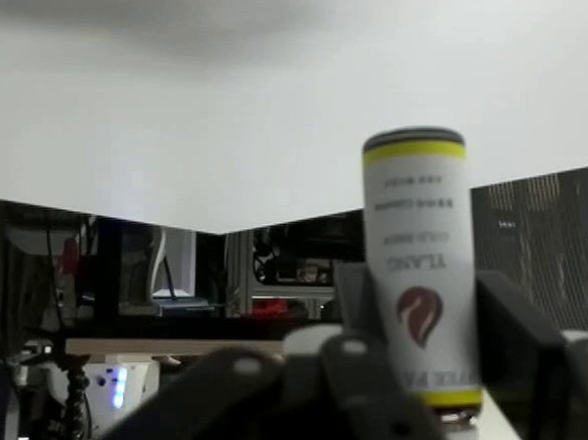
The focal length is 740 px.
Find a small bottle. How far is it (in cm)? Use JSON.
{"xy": [412, 156], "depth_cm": 16.0}
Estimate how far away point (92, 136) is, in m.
0.30
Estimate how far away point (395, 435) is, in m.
0.10
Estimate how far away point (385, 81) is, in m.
0.24
